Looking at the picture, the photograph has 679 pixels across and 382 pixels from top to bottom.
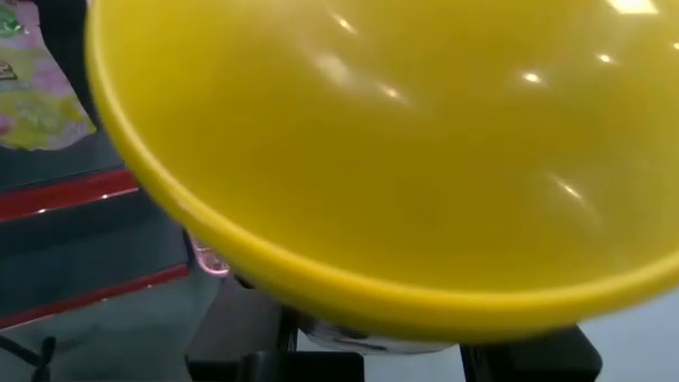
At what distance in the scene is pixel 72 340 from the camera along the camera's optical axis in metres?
0.887

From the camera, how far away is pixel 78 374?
0.880 meters

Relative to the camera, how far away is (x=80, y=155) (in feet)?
1.777

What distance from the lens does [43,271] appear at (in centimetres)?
82.0

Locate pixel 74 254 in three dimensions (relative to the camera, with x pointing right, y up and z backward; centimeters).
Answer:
(-61.2, -14.7, -84.3)

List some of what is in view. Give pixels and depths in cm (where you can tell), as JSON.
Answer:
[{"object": "chip can", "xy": [375, 344]}, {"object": "green pouch", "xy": [25, 79], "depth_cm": 44.1}]

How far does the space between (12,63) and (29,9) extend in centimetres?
6.8

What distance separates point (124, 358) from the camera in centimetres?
89.9

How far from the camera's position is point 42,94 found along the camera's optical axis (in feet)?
1.522

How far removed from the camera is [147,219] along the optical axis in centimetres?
90.5

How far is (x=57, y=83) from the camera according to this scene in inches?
18.14

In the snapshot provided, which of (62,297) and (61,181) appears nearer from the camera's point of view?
(61,181)

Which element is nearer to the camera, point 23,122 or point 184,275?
point 23,122

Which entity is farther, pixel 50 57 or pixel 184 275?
pixel 184 275

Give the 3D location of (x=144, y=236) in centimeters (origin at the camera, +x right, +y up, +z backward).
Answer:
(-47.2, -11.1, -88.7)

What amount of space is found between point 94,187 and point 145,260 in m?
0.382

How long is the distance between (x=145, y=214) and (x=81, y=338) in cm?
33.6

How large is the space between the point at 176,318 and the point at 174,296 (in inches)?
2.16
